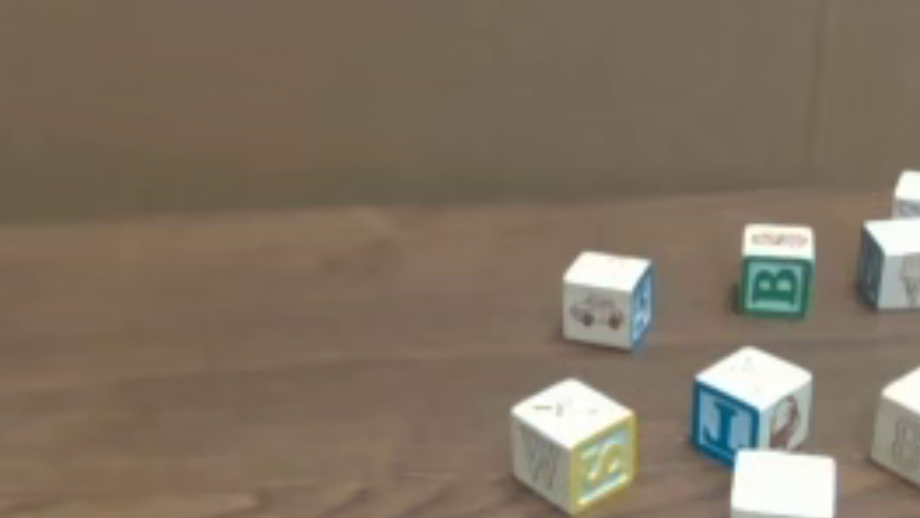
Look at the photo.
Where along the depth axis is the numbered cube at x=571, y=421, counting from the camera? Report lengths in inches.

15.0 in

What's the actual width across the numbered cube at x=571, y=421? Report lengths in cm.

4.5 cm

